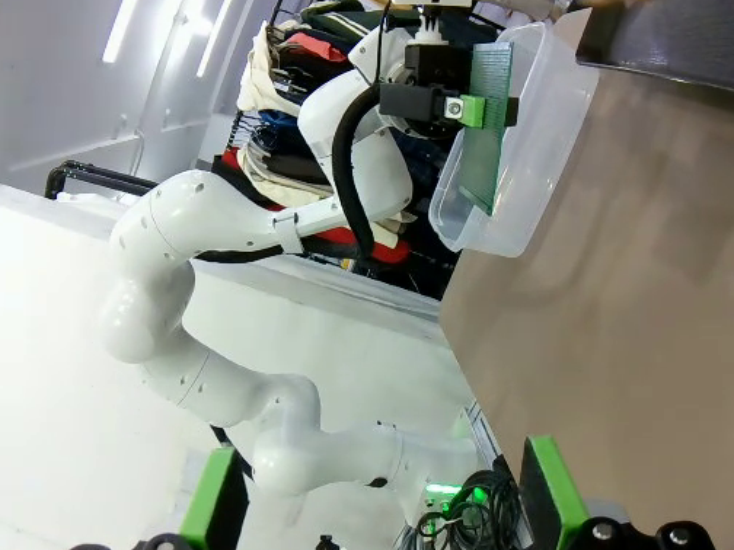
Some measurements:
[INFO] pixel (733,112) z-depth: 36.9 cm
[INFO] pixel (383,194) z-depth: 60.5 cm
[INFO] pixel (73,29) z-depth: 225.2 cm
